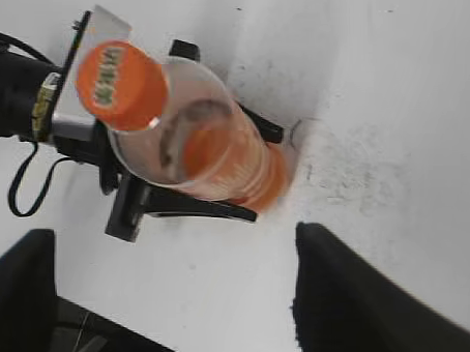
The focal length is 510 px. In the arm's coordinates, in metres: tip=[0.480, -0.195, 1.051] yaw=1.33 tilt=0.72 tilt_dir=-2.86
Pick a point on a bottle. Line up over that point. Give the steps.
Bottle: at (214, 151)
Spot straight below the gripper: (317, 257)
Gap right in the image ≈ -0.019 m
Gap up in the image ≈ 0.047 m
Image right, in the arm's axes = (cos(yaw), sin(yaw)) = (cos(1.33), sin(1.33)) = (0.238, 0.971)
Image up, in the arm's axes = (-sin(yaw), cos(yaw)) = (-0.971, 0.238)
Move = gap right * image right + gap up * image up = -0.019 * (0.238, 0.971) + 0.047 * (-0.971, 0.238) = (-0.050, -0.007) m
Target = tip + move = (0.480, -0.195) + (-0.050, -0.007) = (0.430, -0.202) m
Distance to move = sqrt((-0.050)^2 + (-0.007)^2) = 0.050 m
Lined up before the move (within 0.02 m)? 0.050 >= 0.02, so no
